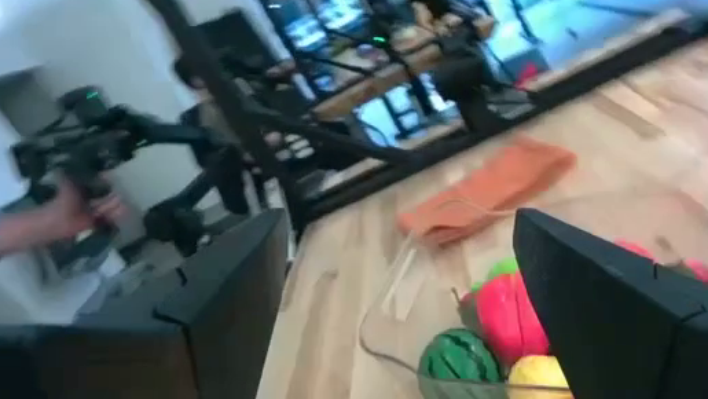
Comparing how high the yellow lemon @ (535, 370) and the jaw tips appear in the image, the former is lower.
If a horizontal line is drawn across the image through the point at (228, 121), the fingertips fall below it.
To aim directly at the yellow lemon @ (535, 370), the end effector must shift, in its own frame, down.
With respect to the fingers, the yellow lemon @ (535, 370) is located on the right.
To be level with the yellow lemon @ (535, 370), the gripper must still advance 11.7 centimetres.
